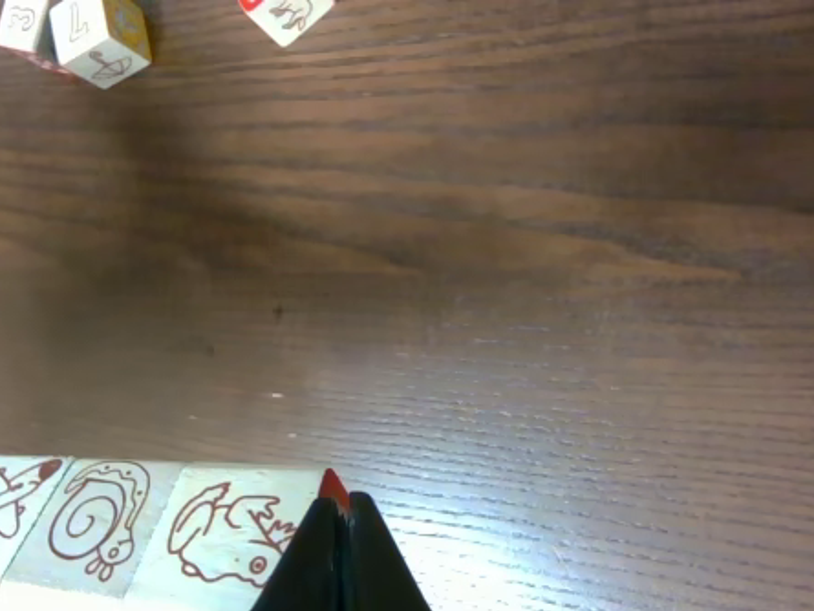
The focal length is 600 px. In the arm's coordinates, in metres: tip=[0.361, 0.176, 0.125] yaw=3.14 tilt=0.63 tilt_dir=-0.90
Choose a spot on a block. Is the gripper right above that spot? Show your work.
Block: at (97, 26)
Where the gripper would land: (477, 442)
Gap right in the picture ≈ -0.152 m
Gap up in the picture ≈ 0.173 m
Picture right, in the arm's axes = (cos(yaw), sin(yaw)) = (cos(3.14), sin(3.14)) = (-1.000, 0.002)
Picture up, in the arm's axes = (-sin(yaw), cos(yaw)) = (-0.002, -1.000)
Move = gap right * picture right + gap up * picture up = -0.152 * (-1.000, 0.002) + 0.173 * (-0.002, -1.000) = (0.152, -0.173) m
Goal = tip + move = (0.361, 0.176) + (0.152, -0.173) = (0.513, 0.003) m
Distance to move = sqrt(0.152^2 + (-0.173)^2) = 0.230 m
Lined up (within 0.02 m)? 0.230 >= 0.02, so no
